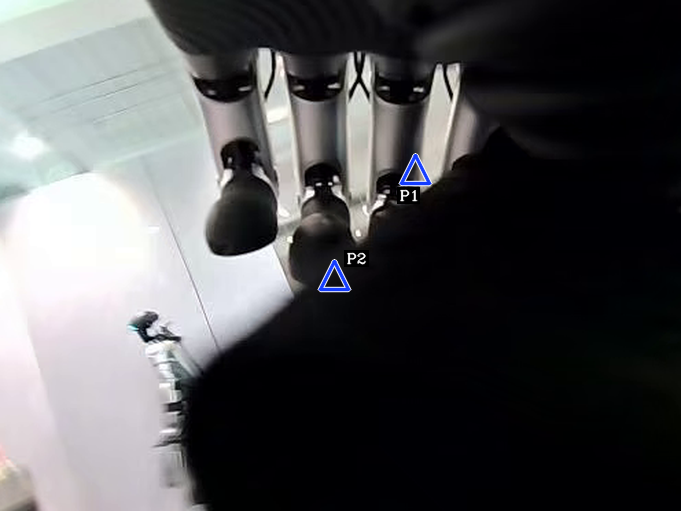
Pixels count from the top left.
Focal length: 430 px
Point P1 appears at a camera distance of 148 millimetres.
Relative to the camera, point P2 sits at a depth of 71 millimetres.
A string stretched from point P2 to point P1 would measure 88 millimetres.
